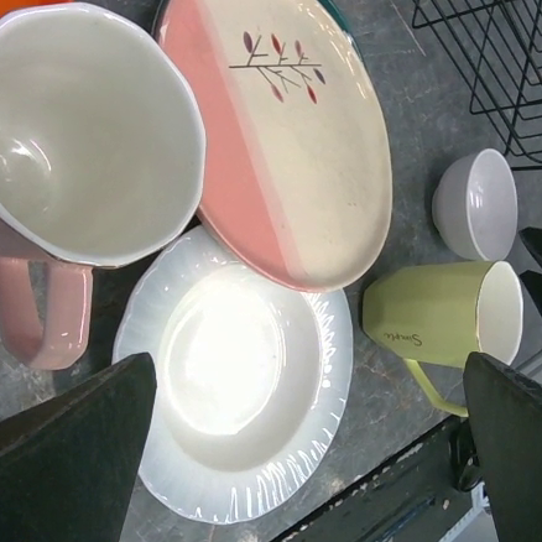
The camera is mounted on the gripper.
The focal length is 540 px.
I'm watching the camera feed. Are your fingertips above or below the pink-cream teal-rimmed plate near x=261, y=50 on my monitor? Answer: below
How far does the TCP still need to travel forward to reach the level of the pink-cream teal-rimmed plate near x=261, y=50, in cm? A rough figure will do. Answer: about 25 cm
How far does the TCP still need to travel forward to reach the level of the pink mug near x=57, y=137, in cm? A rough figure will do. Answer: about 13 cm
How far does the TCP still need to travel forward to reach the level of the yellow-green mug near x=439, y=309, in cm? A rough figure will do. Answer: about 16 cm
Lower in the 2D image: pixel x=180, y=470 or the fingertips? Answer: pixel x=180, y=470
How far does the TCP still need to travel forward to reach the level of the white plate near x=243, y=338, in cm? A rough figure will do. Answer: about 12 cm
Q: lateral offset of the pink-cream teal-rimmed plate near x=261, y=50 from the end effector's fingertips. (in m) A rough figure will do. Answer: 0.03 m left
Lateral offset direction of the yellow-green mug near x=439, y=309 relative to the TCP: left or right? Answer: right
